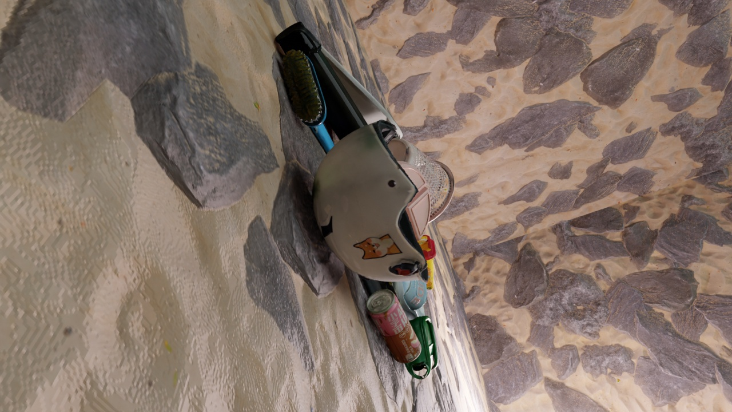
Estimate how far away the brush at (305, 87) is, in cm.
94.9
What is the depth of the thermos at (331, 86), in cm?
102.1
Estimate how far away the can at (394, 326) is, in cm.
96.1
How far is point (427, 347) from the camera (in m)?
1.09
